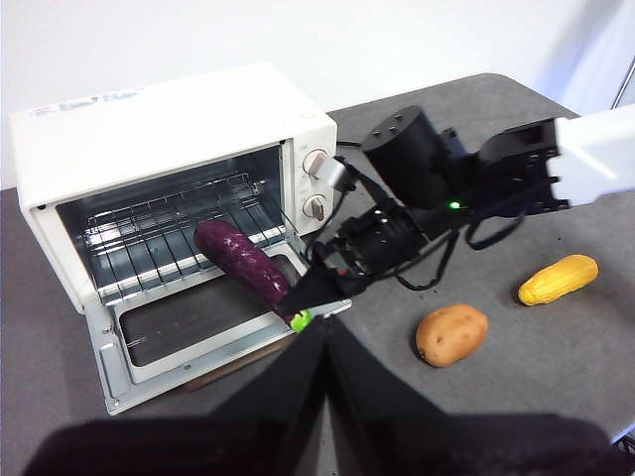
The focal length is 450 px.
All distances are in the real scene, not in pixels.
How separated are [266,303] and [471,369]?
26.2 centimetres

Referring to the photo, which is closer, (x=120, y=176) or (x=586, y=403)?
(x=120, y=176)

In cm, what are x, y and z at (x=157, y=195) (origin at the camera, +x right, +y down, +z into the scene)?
(-25.5, -6.5, 68.7)

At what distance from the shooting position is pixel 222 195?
2.336ft

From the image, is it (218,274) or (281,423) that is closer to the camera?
(281,423)

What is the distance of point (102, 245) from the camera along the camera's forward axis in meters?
0.62

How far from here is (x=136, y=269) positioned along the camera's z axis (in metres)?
0.60

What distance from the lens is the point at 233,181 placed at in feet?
2.40

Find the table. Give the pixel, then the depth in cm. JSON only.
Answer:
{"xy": [584, 347], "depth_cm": 57.8}

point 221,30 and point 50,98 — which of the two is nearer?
point 50,98

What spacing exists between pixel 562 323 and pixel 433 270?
0.18 metres

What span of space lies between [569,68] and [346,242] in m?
1.30

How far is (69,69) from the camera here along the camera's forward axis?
2.361ft

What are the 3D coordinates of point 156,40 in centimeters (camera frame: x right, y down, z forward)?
(-28.1, -33.1, 75.3)

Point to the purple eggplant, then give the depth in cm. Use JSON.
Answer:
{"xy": [239, 260], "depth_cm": 53.6}

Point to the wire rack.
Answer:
[160,233]

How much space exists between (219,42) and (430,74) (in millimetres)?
536

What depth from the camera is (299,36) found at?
0.87 metres

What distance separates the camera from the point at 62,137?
525mm

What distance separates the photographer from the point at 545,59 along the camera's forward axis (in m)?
1.28
